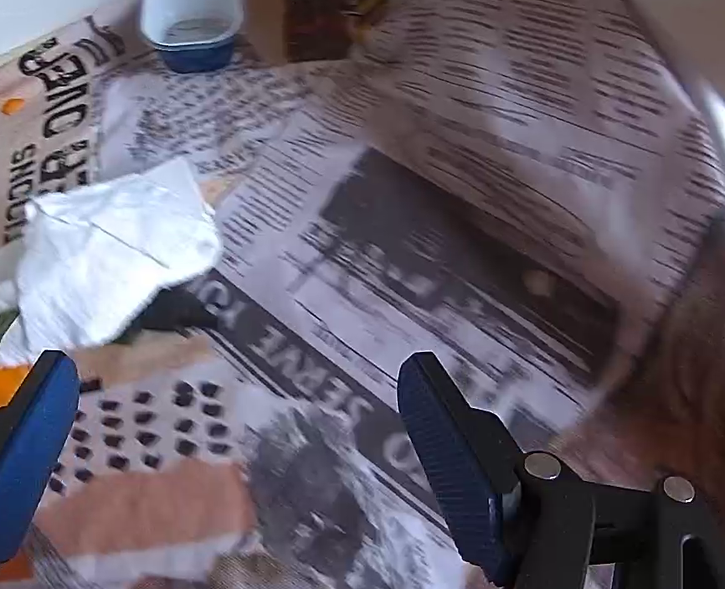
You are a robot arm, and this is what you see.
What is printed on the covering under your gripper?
Newspaper-style text and pictures

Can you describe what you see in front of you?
My open gripper is over a wrinkled surface covered in newspaper-style print, with text and pictures. A crumpled white tissue or cloth lies on the left, partly covering something dark. A small blue and white container sits near the top of the view.

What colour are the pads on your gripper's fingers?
They are dark blue.

what depth is the newspaper at (x=333, y=498) at
Round it. Use a full sentence.
The distance from the camera to the newspaper at (x=333, y=498) is 21 cm.

